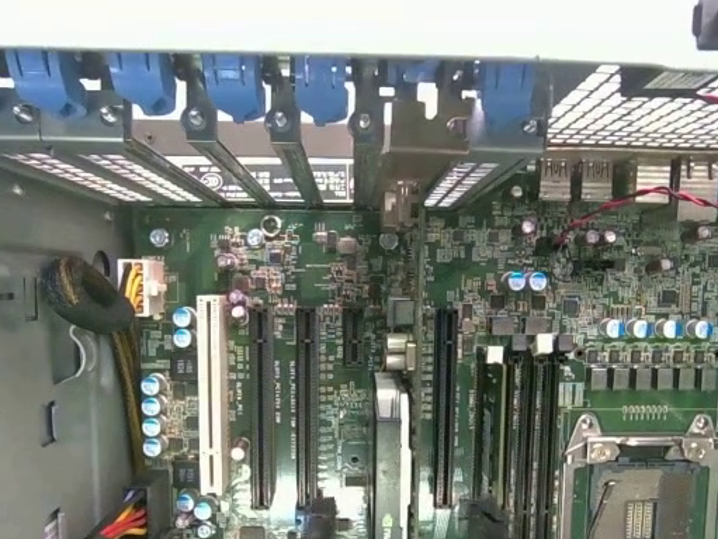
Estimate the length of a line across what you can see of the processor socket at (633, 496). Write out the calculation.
Actual size ≈ 7.7 cm
Endpoints: (560, 493), (716, 501)
Apparent size = √((716 - 560)² + (501 - 493)²) = 156 px
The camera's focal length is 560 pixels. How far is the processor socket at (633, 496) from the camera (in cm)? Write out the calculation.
Depth = focal length · actual size / apparent size = 560 · 7.7 / 156 = 27.6 cm
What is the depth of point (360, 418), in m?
0.25
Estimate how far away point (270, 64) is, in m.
0.13
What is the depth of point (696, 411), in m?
0.26
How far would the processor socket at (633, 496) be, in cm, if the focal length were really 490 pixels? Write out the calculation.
Depth = focal length · actual size / apparent size = 490 · 7.7 / 156 = 24.2 cm
